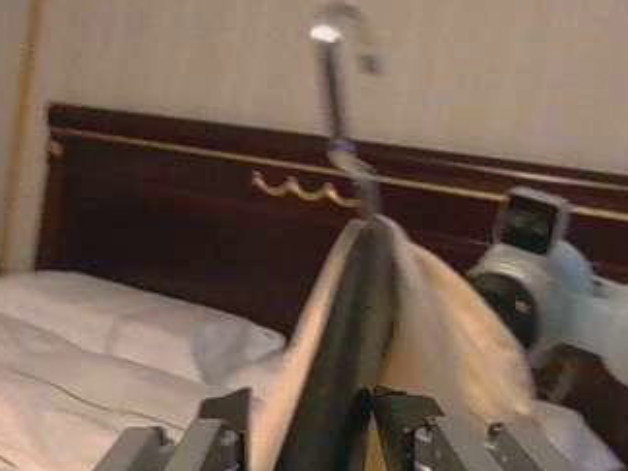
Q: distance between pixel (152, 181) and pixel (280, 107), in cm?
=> 45.4 centimetres
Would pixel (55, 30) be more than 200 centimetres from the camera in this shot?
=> yes
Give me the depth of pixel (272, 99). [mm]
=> 2163 millimetres
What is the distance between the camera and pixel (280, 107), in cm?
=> 215.3 centimetres
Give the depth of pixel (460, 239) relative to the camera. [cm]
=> 187.3 centimetres
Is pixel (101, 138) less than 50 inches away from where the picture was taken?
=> no
